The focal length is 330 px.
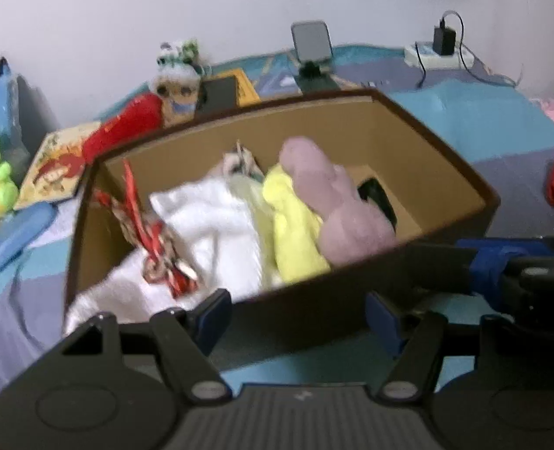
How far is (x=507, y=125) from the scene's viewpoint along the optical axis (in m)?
0.443

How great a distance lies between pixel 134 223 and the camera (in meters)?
0.217

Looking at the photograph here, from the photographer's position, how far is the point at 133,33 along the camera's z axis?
0.523m

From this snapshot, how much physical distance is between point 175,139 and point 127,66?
0.409 metres

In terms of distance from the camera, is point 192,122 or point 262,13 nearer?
point 192,122

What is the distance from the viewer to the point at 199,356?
7.4 centimetres

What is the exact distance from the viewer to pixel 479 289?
9.3 cm

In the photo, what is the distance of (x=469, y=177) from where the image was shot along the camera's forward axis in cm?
22.4

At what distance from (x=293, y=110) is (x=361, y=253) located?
0.181m

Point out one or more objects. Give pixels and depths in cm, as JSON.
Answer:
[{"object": "charger", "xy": [440, 52], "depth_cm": 58.0}, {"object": "white cloth", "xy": [213, 218], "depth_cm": 24.5}, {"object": "pink plush", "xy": [340, 205], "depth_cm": 26.4}, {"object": "open cardboard box", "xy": [440, 143], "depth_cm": 25.0}, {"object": "stand", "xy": [311, 43], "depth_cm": 52.5}, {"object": "yellow plush", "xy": [292, 226], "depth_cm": 27.3}]

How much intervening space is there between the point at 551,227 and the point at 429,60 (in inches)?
18.59

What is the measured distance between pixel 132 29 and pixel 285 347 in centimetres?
63.1

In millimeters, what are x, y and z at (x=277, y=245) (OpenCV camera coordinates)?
(1, 18, 279)

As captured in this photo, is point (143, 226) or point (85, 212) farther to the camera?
point (85, 212)

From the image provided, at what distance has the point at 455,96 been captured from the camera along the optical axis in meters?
0.500

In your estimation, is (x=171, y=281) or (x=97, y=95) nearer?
(x=171, y=281)

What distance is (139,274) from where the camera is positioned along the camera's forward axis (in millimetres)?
223

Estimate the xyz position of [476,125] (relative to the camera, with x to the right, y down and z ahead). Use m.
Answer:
(0.326, -0.164, 0.444)
